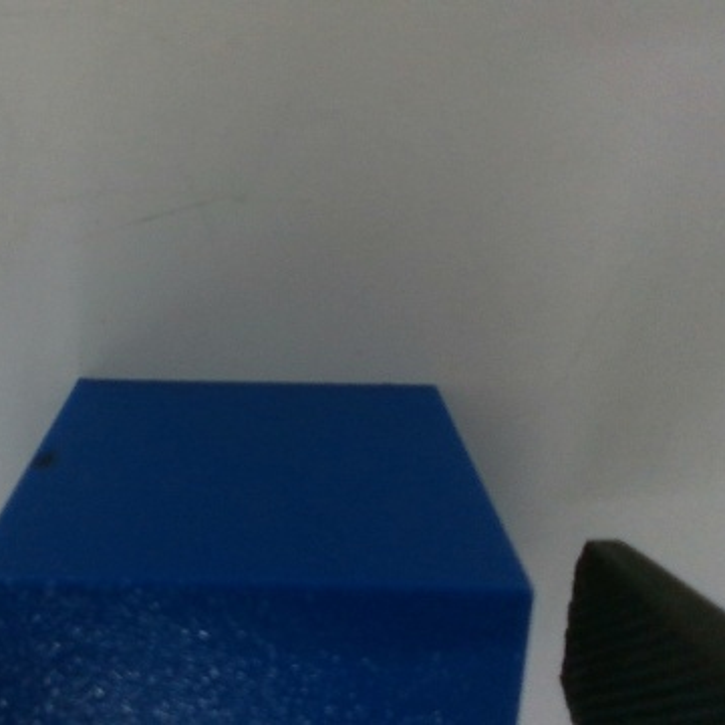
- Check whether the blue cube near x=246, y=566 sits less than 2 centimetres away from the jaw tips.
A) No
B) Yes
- A
